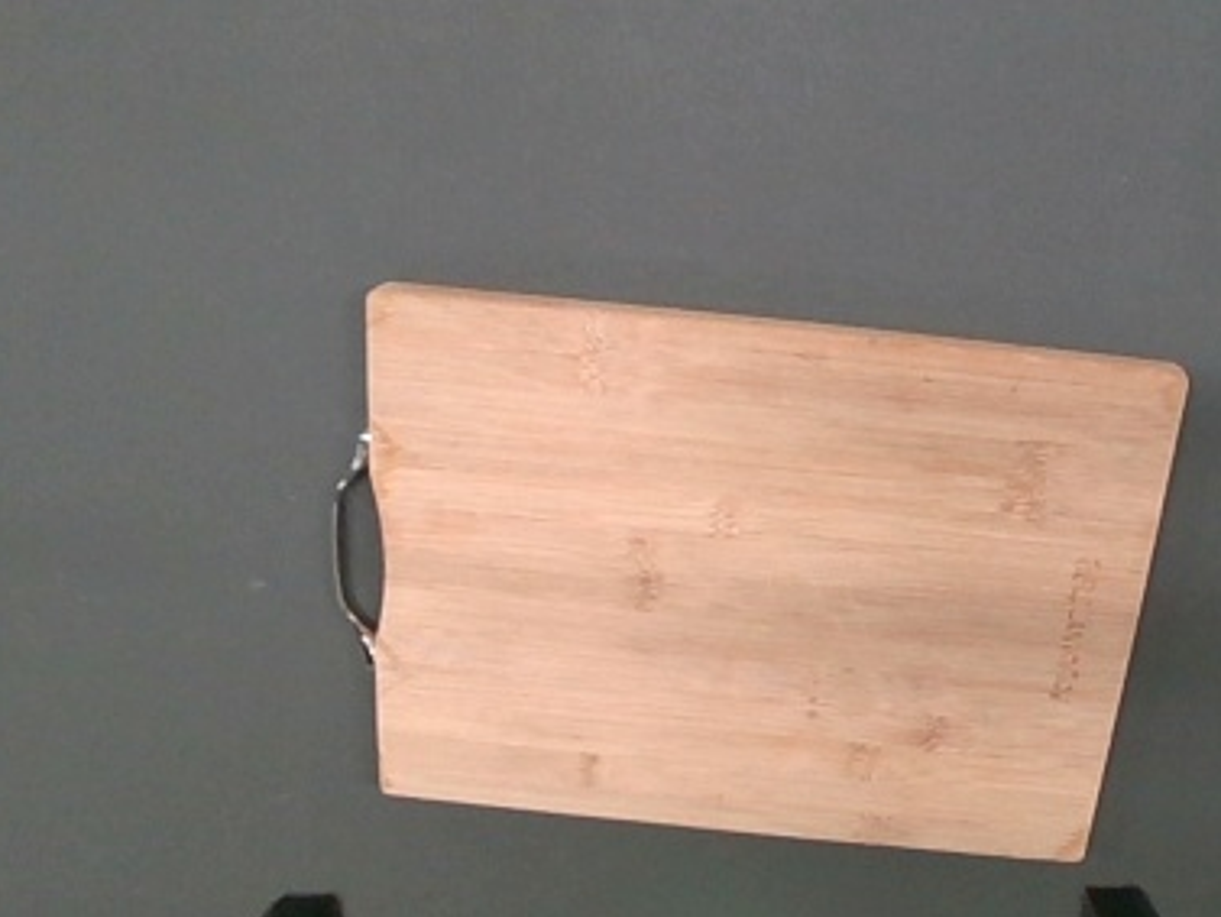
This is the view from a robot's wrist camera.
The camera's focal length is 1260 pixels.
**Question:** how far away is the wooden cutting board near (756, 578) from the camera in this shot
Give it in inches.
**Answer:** The depth is 21.2 inches.

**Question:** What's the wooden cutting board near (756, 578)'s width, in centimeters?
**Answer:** 32.3 centimeters wide.

